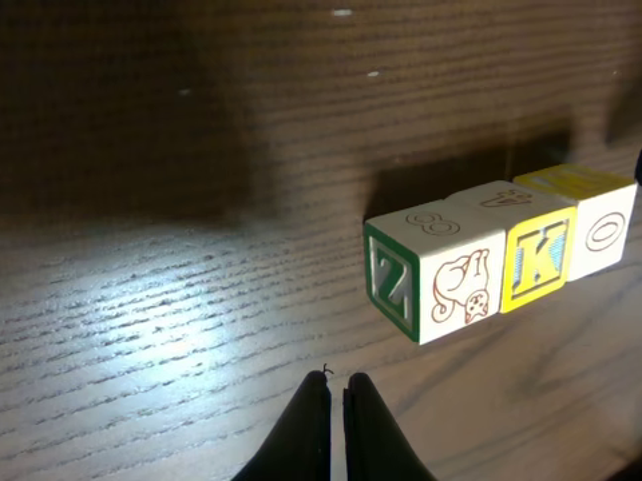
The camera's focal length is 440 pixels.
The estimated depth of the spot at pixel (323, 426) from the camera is 7 centimetres.
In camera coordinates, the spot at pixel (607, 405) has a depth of 26 centimetres.
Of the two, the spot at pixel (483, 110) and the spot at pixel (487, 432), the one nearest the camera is the spot at pixel (483, 110).
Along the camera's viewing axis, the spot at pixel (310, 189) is 12 centimetres out.
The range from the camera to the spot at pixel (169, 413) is 13 centimetres.
